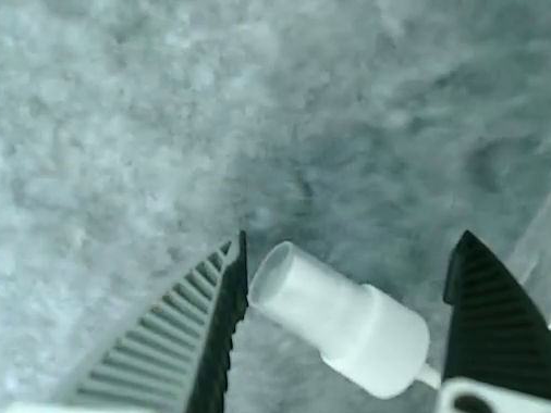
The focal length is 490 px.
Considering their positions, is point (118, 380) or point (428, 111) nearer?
point (118, 380)

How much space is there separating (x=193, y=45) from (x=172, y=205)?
4.5 cm

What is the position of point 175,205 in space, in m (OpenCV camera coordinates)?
(-0.028, 0.000, 0.142)

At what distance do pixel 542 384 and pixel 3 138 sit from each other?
13.7cm

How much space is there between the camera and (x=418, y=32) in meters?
0.123

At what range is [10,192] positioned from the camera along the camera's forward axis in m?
0.140

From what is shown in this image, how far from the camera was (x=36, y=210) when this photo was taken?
0.142 metres

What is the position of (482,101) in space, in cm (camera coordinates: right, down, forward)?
(5.6, -2.8, 13.0)

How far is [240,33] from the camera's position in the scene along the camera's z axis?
0.404ft

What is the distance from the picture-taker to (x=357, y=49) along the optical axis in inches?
4.91

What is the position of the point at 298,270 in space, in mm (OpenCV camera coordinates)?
(6, 16, 125)

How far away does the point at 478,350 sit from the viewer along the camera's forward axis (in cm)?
9.0

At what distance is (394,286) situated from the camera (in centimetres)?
15.5

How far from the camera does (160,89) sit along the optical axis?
5.07 inches

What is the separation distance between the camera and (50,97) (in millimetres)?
130

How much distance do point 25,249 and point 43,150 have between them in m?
0.031

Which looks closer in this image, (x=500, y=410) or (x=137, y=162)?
(x=500, y=410)

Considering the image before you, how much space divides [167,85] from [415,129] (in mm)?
68

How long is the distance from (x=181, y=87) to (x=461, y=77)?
7.4 cm

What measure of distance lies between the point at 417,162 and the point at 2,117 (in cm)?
11.2

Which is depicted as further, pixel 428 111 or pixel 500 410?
pixel 428 111
